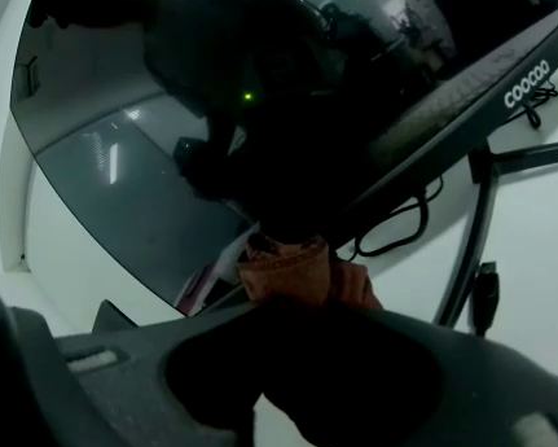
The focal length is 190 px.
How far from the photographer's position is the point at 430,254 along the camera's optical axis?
0.154m

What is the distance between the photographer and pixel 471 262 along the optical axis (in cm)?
10.9

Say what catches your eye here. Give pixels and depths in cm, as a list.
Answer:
- cloth (294, 270): 9.7 cm

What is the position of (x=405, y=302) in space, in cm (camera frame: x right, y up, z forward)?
(11.1, -7.4, 14.8)

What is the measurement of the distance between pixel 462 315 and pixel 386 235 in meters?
0.132

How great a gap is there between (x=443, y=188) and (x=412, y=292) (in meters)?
0.134

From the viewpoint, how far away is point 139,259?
0.507 feet

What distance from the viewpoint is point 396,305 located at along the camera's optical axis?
0.508 ft

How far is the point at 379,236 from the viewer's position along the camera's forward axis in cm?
23.0

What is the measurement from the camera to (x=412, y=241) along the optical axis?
7.19 inches

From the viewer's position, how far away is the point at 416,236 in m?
0.182

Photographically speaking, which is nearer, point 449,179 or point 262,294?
point 262,294

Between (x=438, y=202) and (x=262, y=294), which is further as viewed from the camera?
(x=438, y=202)

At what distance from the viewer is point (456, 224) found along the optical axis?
14.4 centimetres

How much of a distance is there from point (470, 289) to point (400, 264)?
77 millimetres

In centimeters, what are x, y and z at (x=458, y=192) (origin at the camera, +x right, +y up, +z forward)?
(19.6, 3.0, 15.9)

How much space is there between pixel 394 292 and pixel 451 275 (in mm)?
57
